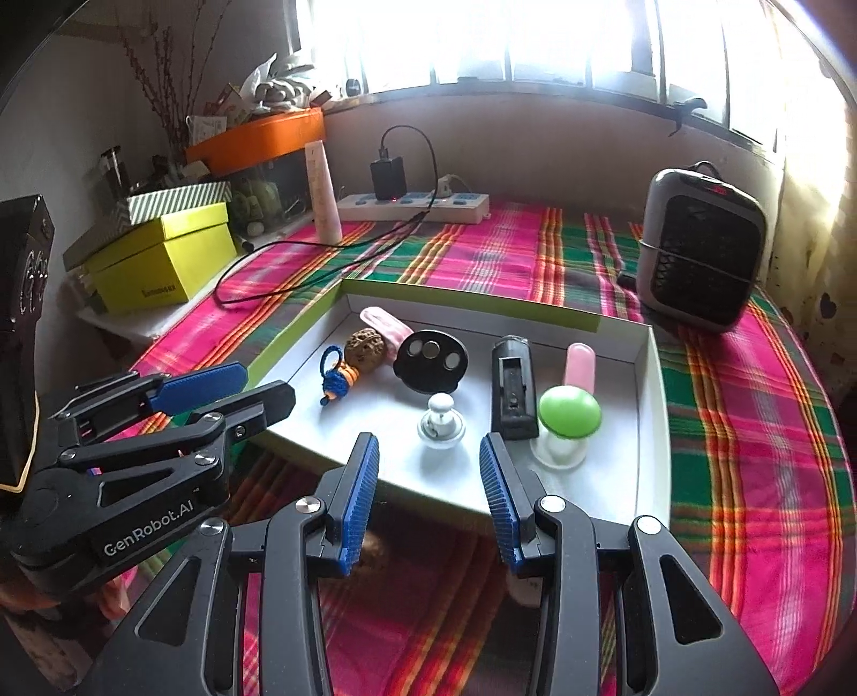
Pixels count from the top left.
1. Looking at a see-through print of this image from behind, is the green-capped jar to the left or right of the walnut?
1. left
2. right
1
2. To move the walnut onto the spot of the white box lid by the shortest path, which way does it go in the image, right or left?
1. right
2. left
1
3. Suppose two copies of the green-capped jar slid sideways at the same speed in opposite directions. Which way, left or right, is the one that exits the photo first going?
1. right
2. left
1
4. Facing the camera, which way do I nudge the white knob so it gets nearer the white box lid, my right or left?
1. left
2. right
1
